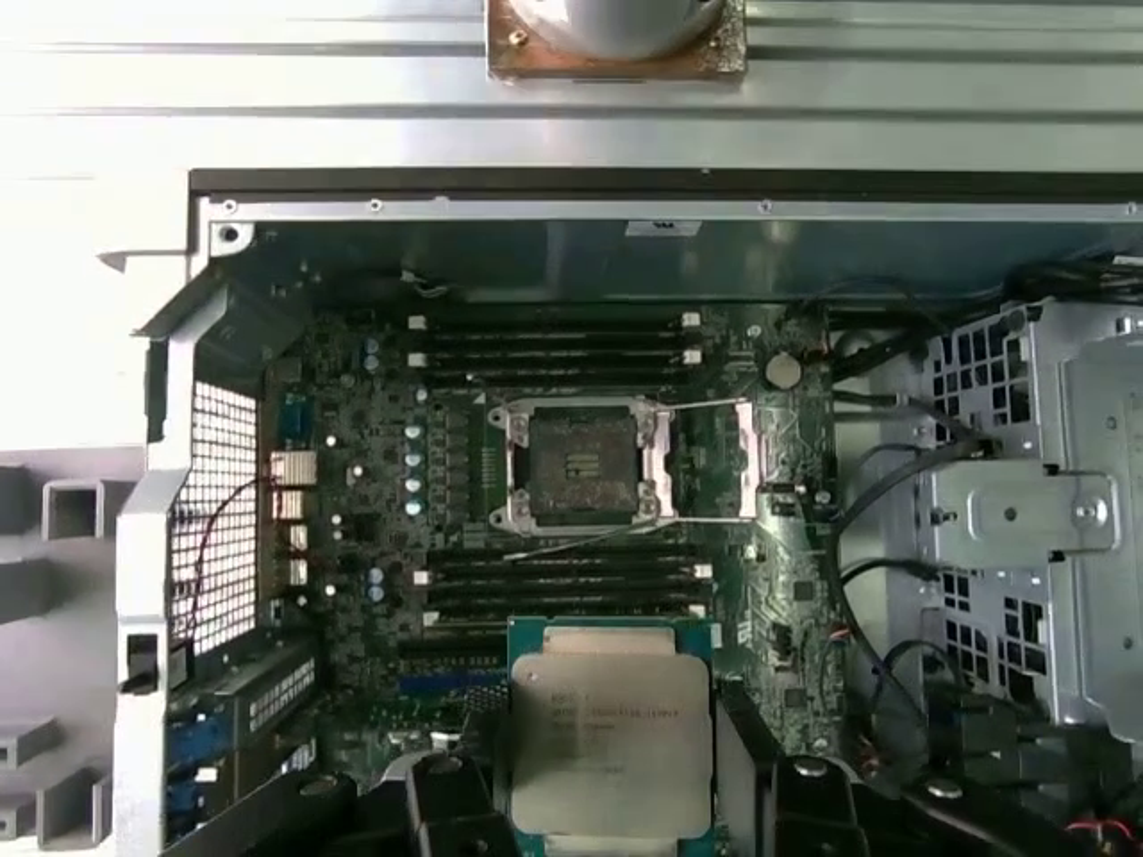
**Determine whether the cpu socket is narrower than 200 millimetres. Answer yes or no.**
yes

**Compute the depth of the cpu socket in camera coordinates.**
389 millimetres

